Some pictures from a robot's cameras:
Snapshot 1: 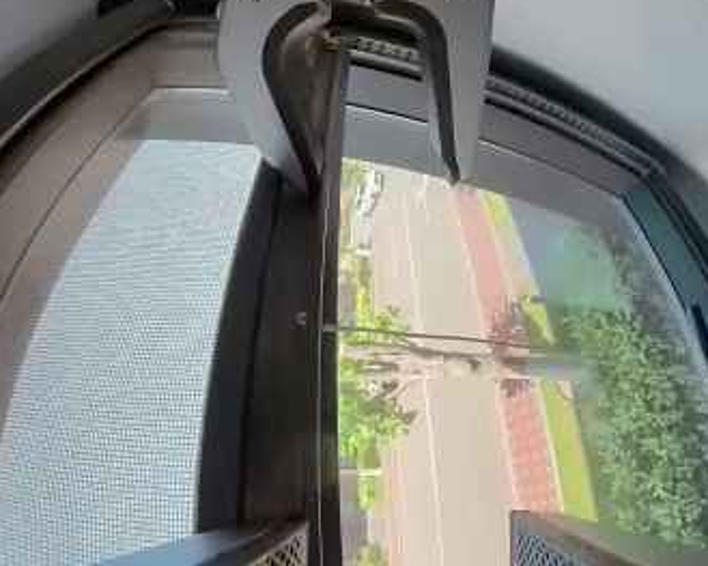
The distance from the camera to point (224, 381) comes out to 101 millimetres.
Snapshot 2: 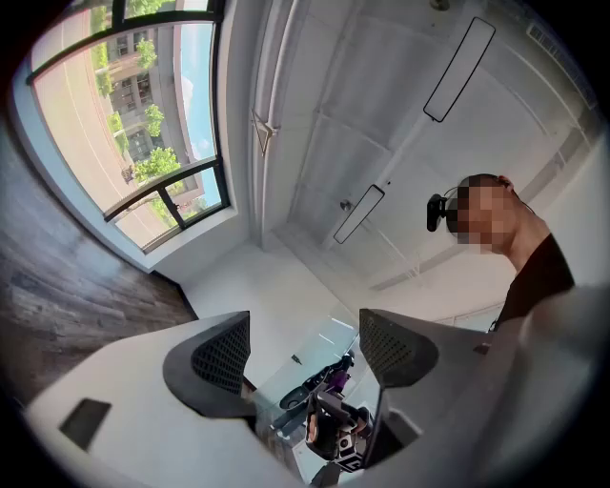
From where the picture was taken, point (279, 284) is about 2688 millimetres away.
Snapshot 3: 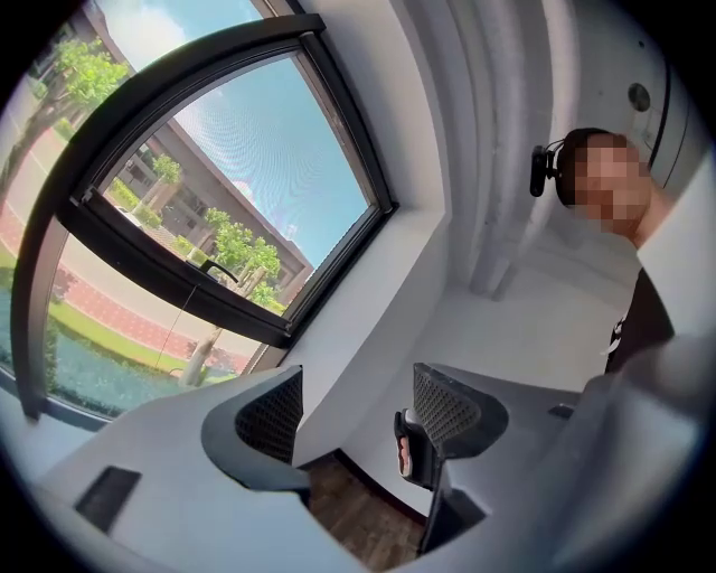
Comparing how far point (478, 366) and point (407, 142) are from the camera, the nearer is point (407, 142).
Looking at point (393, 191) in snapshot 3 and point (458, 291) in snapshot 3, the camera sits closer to point (393, 191) in snapshot 3.
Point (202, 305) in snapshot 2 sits 2173 millimetres from the camera.
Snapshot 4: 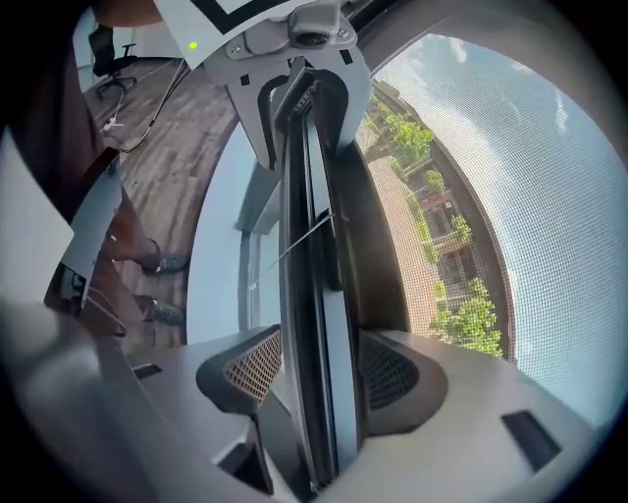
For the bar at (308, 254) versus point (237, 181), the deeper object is point (237, 181).
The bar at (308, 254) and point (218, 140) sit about 1726 millimetres from each other.
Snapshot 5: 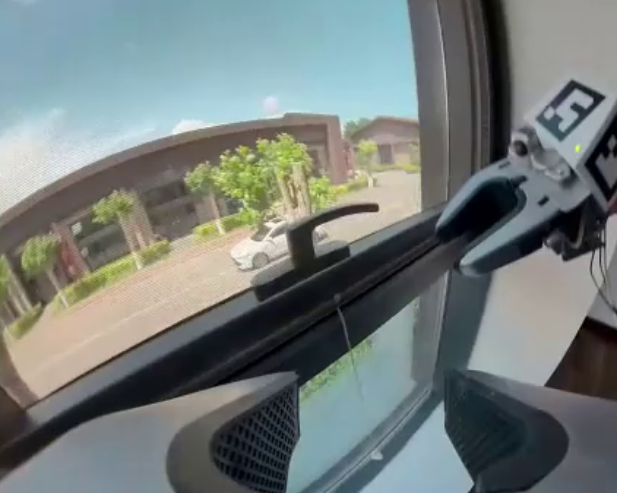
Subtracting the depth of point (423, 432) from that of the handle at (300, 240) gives -388 millimetres.
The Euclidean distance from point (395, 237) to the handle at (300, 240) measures 122 millimetres.
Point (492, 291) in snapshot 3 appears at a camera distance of 1082 millimetres.
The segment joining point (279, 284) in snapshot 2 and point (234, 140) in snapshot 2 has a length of 2381 millimetres.
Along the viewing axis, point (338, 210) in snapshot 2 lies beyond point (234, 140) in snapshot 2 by 1361 millimetres.
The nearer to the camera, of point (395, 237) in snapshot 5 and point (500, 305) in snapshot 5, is point (395, 237) in snapshot 5.
